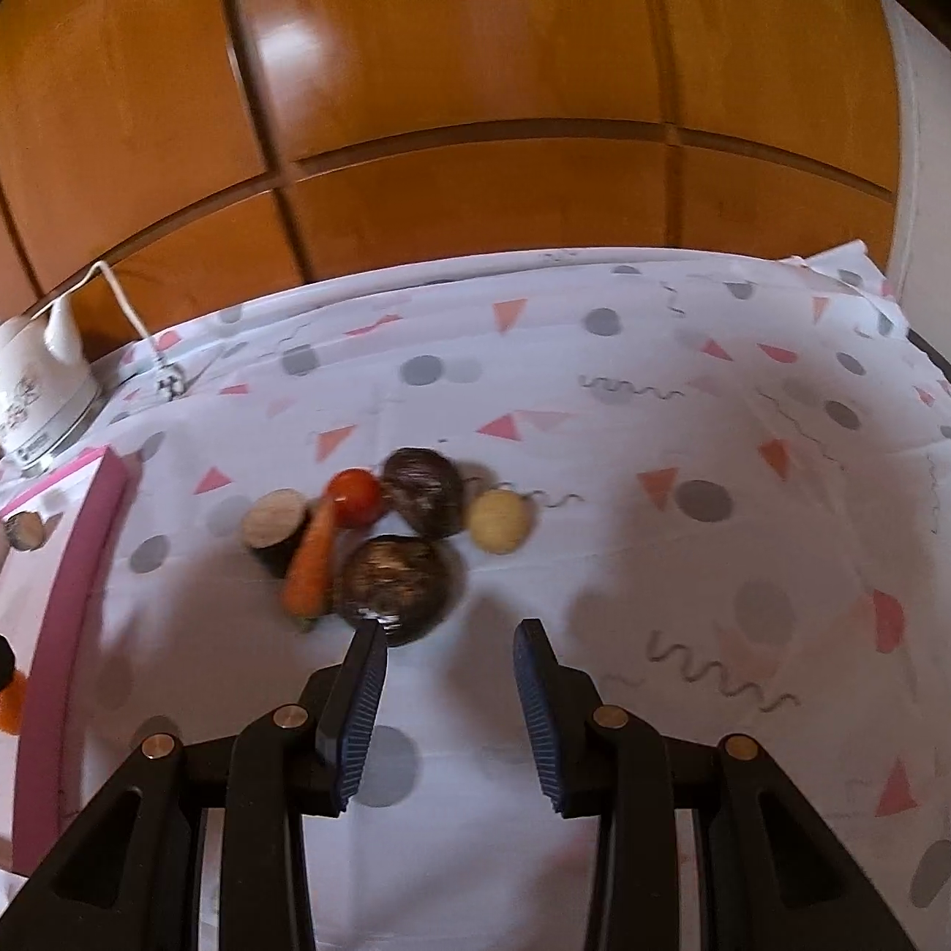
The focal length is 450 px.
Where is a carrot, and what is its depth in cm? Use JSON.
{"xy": [312, 565], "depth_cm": 18.0}
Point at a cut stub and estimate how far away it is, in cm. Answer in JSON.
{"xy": [275, 528], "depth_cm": 19.2}
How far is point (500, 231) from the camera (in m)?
0.377
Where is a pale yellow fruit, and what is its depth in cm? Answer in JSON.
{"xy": [497, 519], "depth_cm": 18.7}
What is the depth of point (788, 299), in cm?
28.1
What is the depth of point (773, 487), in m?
0.193
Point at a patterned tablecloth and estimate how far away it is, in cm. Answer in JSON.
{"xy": [679, 411], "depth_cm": 24.3}
